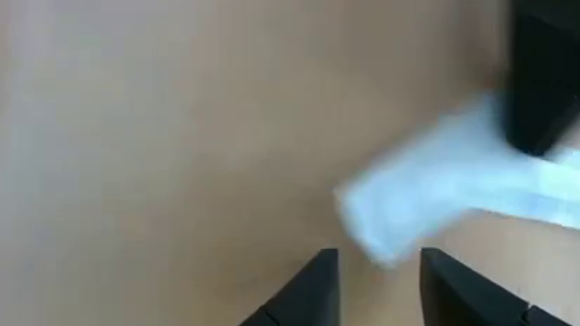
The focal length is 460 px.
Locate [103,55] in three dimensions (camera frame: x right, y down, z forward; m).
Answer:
(-0.042, -0.024, 0.112)

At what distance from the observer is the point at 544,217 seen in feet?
0.38

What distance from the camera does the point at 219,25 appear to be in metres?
0.12

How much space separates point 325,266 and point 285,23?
0.199ft

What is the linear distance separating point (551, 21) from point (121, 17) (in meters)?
0.10

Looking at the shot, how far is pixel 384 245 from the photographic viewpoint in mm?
111

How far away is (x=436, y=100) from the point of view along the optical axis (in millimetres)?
116

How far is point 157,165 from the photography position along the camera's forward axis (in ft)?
0.36

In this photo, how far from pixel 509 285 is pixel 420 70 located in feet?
0.20

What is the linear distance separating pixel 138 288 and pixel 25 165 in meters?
0.04

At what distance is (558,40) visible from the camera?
9.9 centimetres

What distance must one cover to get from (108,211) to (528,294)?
0.11 meters

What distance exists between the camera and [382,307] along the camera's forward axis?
0.359 ft

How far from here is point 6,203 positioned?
0.11m

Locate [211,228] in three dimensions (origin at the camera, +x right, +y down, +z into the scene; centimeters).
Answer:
(-1.8, 1.5, 10.9)

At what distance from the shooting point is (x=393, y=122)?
115 millimetres

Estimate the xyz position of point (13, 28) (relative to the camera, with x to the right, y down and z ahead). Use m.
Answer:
(-0.061, -0.029, 0.112)
